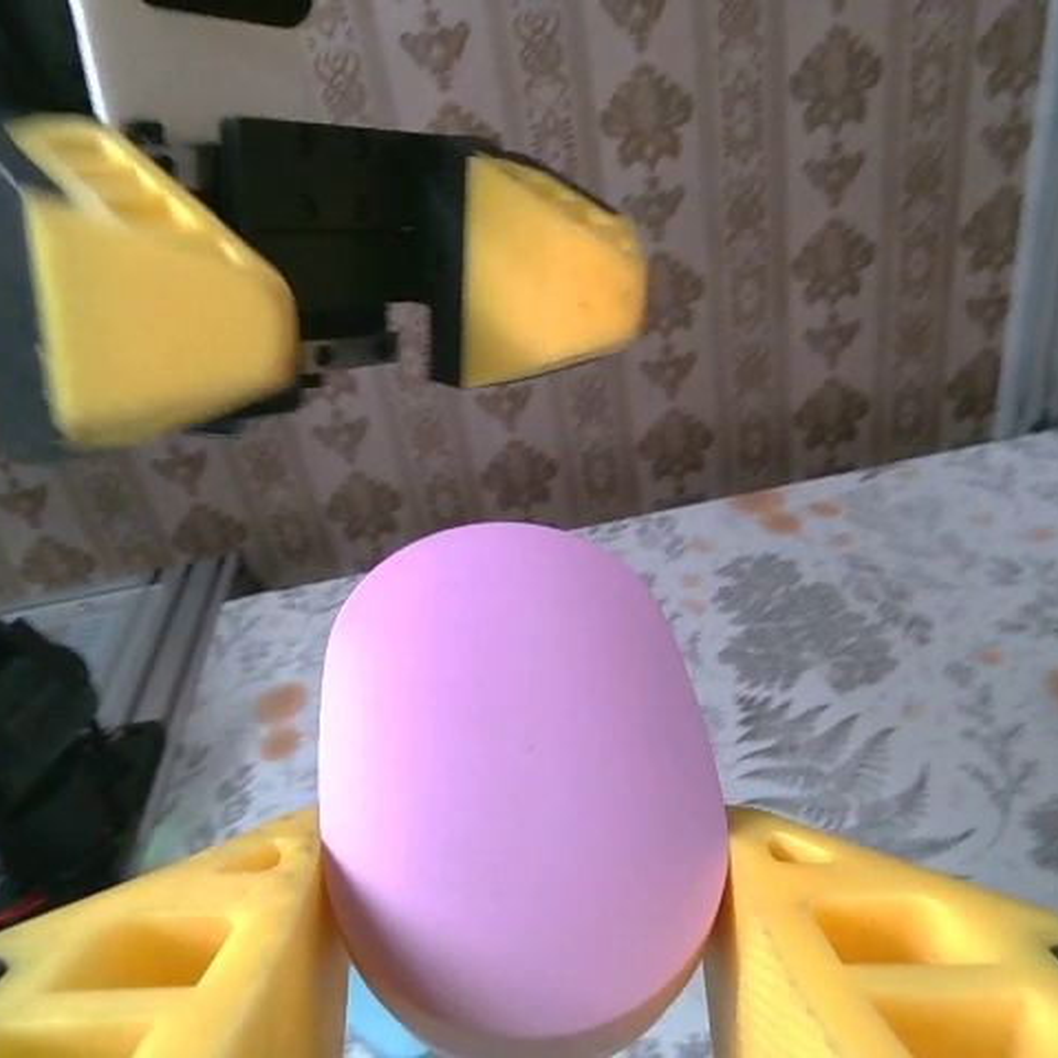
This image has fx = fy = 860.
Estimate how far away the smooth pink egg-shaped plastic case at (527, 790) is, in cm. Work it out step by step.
Actual size ≈ 3.9 cm
Edge pixels: (320, 790), (719, 790)
Size in pixels = 719 - 320 = 399 px
Distance from the camera = focal length · actual size / size in pixels = 860 · 3.9 / 399 = 8.4 cm
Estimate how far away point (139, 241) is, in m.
0.12
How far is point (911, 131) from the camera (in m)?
0.65
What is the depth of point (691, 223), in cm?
67.4
